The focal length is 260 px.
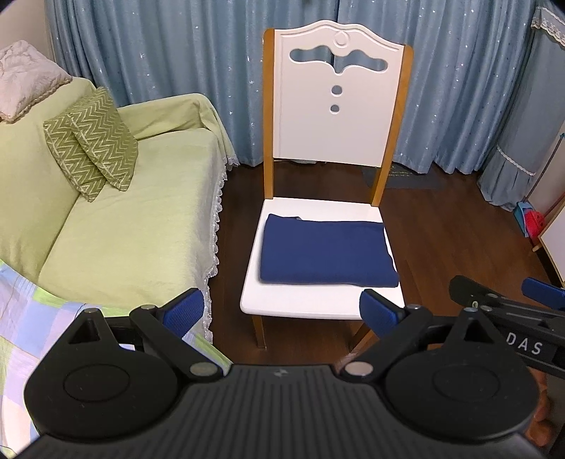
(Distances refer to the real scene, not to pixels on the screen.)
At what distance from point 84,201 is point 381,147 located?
104.6 cm

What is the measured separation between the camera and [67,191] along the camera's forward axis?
0.73 meters

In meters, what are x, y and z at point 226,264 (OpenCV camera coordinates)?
(-0.260, 0.125, 1.147)

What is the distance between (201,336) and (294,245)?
0.36 meters

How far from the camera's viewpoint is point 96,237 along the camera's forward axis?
27.45 inches

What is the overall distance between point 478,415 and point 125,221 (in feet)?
2.98

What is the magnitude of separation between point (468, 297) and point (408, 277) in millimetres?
1106

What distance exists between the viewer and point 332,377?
0.06 metres

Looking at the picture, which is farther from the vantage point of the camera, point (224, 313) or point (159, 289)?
point (224, 313)

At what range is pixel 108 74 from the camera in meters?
0.94

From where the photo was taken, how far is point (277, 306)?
1.913 feet

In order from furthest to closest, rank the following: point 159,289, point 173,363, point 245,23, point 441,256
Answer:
point 441,256
point 245,23
point 159,289
point 173,363

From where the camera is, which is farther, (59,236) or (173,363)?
(59,236)

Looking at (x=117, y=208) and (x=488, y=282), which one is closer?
(x=117, y=208)

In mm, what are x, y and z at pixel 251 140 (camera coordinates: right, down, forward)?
(-186, -541, 1418)

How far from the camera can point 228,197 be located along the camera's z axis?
1417 millimetres

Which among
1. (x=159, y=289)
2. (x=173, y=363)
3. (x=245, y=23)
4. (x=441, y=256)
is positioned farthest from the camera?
(x=441, y=256)

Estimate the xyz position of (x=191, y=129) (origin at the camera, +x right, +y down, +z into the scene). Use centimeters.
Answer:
(-43.9, -50.4, 112.2)

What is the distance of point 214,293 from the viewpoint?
1.06 m

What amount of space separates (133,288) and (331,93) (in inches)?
28.14

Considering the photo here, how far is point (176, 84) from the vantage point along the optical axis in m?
1.09

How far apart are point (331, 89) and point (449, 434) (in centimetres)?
67.8

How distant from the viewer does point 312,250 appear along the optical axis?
65.5cm
